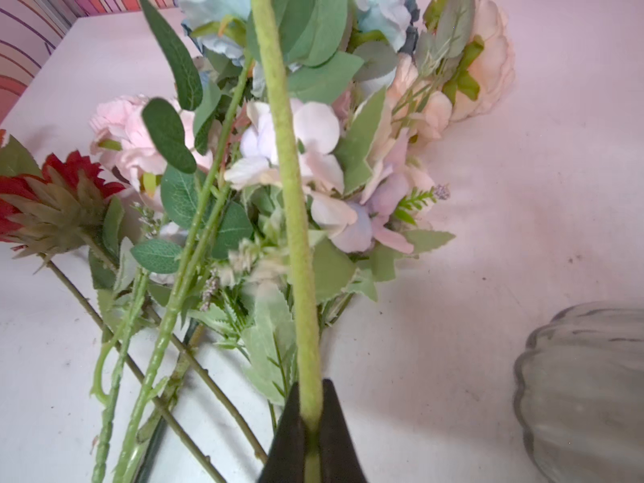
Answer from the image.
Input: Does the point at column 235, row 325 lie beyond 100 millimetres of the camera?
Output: yes
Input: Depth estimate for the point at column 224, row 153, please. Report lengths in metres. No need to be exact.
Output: It's roughly 0.15 metres from the lens.
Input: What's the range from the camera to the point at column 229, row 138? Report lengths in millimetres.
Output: 148 millimetres from the camera.
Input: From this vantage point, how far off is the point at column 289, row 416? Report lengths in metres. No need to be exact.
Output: 0.07 metres.
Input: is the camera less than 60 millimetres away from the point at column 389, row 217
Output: no
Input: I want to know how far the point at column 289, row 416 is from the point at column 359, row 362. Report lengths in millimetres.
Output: About 117 millimetres, straight-line.
